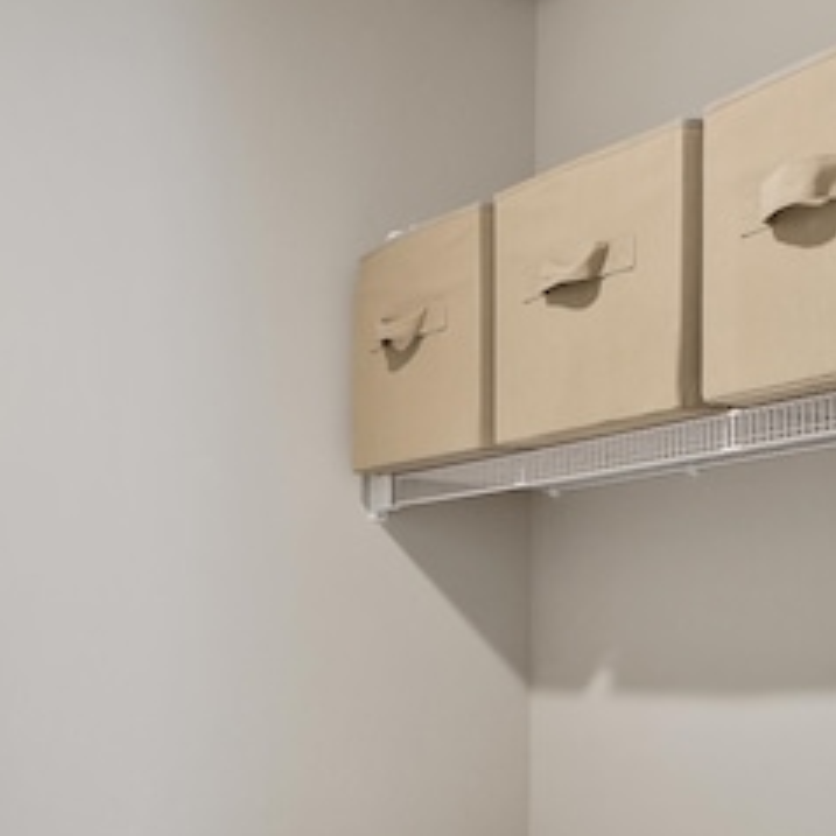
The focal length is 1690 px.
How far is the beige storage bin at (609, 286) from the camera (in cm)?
203.3
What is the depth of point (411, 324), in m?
2.396
